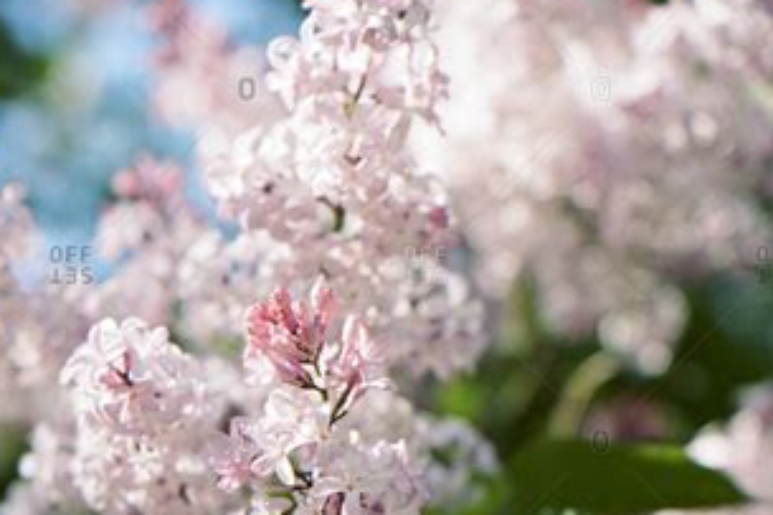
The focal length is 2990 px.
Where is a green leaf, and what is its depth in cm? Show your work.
Pixel: (614, 478)
Opposite edges: (508, 473), (738, 488)
Span in pixels = √((738 − 508)² + (488 − 473)²) = 230 px
Actual span ≈ 6.8 cm
Depth = focal length × actual span / span in pixels = 2990 × 6.8 / 230 = 88.4 cm
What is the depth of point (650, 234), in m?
1.02
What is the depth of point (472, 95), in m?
1.02
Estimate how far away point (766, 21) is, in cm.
95.8
